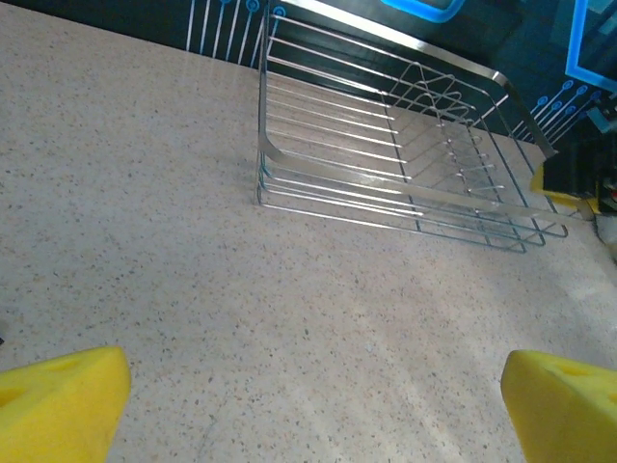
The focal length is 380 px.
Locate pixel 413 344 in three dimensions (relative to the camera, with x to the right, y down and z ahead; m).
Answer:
(0.106, 0.115, 0.380)

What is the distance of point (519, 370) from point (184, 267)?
0.987ft

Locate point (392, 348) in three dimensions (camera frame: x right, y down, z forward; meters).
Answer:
(0.083, 0.116, 0.369)

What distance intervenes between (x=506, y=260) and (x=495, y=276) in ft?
0.141

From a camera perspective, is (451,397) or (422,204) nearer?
(451,397)

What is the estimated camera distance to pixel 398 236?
18.17 inches

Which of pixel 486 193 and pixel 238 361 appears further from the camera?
pixel 486 193

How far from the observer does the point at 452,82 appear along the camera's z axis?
0.617m

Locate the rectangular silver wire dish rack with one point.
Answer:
(386,174)

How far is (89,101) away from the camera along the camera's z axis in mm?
411

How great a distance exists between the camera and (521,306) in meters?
0.469

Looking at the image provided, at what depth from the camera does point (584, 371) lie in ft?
0.251

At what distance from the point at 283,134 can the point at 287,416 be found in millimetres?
340

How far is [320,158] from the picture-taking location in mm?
491

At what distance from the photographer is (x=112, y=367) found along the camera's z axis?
0.087m

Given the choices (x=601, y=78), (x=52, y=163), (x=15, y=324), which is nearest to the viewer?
(x=15, y=324)

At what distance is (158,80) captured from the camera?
0.471 metres

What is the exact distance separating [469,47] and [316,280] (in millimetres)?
454
